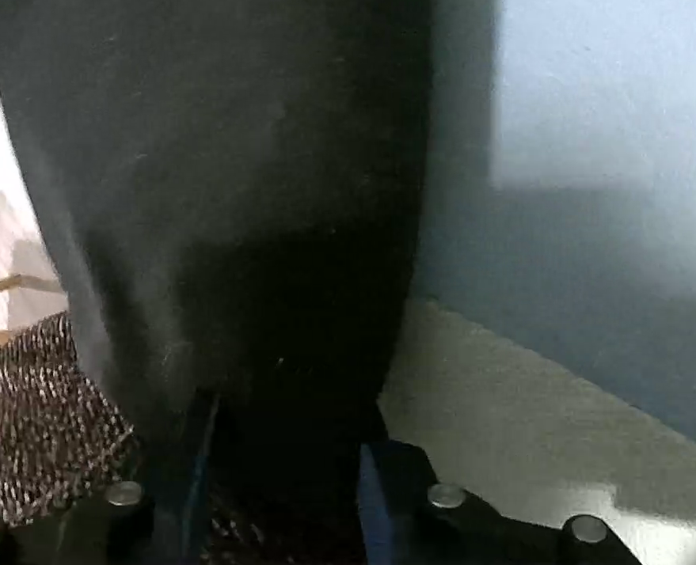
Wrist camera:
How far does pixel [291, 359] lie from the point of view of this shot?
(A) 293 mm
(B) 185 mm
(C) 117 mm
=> C
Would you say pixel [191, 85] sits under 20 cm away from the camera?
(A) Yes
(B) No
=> A
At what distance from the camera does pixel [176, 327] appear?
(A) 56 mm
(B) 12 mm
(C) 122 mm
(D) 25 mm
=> C
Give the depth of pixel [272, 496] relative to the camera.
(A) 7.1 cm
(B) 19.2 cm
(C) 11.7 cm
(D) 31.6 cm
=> C
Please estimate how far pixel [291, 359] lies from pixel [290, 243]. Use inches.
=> 1.1 in
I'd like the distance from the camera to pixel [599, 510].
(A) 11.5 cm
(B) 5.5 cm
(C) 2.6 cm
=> A
